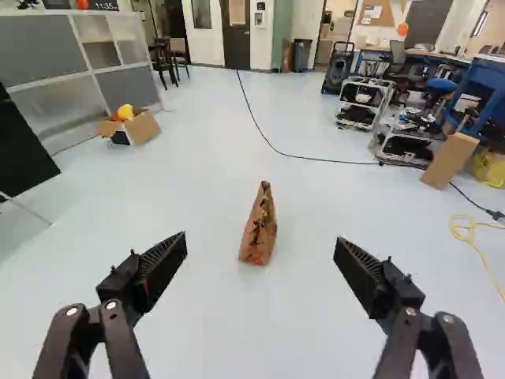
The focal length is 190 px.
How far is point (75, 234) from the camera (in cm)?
121.3
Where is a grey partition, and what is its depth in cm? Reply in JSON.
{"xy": [46, 98], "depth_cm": 174.6}
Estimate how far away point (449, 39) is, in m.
4.856
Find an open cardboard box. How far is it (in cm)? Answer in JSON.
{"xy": [143, 129], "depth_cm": 213.3}
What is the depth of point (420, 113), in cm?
211.4
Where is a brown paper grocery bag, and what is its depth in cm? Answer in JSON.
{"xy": [259, 230], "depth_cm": 97.3}
